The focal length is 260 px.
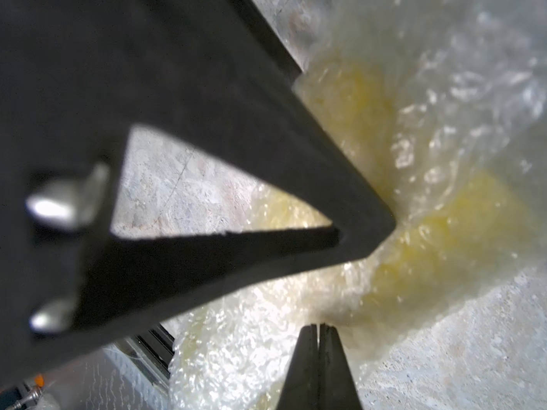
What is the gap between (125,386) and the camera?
15.70 inches

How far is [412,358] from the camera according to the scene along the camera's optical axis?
15.2 centimetres

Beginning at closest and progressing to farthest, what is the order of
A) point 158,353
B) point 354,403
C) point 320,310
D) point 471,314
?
point 354,403 → point 320,310 → point 471,314 → point 158,353

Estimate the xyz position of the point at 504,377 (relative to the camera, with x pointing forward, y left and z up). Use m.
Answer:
(0.124, -0.123, -0.087)

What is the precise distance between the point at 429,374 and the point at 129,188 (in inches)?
11.44

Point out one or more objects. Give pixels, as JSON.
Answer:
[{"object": "wrap", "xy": [460, 83]}, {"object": "wrapped goblet", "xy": [439, 228]}]

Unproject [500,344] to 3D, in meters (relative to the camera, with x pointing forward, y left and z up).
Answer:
(0.122, -0.119, -0.069)

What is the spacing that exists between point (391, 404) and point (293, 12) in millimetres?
238

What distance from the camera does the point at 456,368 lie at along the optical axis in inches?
5.43

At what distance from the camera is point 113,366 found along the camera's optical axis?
1.321ft

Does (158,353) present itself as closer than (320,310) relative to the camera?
No

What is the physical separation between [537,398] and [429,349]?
5.2cm

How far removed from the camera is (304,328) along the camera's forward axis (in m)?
0.092

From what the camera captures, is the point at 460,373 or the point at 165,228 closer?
the point at 460,373

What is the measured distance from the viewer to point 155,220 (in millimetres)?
271

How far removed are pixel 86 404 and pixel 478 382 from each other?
606 mm

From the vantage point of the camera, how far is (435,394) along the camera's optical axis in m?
0.149

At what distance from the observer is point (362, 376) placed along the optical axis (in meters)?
0.176
